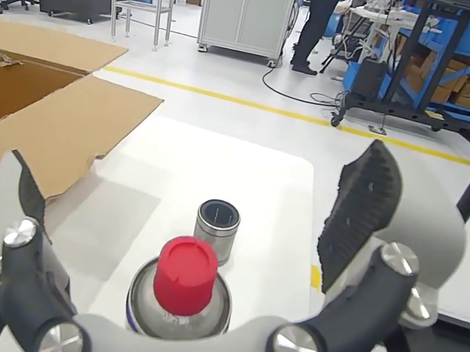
Prompt: the red cap, width
Tell me briefly.
Response: 1.2 inches or so.

Prompt: How far off is the small silver metal cylinder at (218, 219) from whoever took this picture? Tell me briefly.
Response: Looks like 15.0 inches.

Prompt: What's the distance from my viewpoint to the red cap? Tell me briefly.
Response: Its depth is about 6.6 inches.

